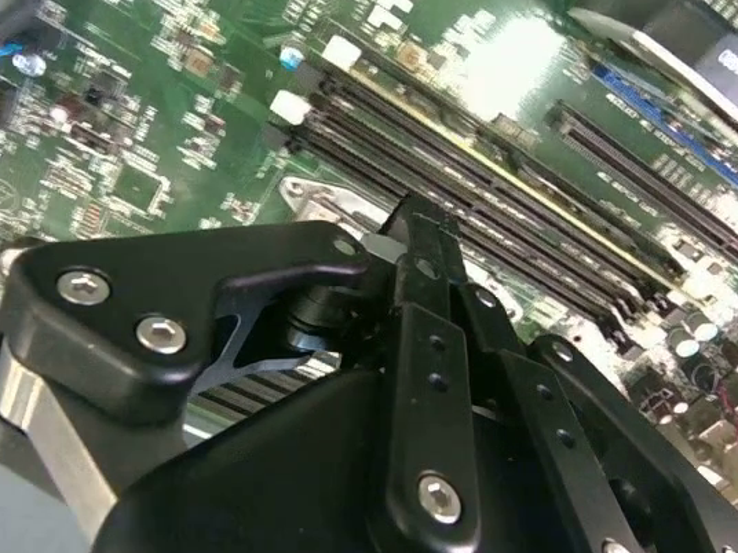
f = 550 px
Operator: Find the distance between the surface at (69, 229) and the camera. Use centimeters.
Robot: 19.9 cm
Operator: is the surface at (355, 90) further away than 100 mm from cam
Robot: Yes
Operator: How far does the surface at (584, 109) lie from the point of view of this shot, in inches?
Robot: 6.7 in
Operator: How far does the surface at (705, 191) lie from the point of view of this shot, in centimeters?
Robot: 18.4 cm
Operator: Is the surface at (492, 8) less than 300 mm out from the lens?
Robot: Yes
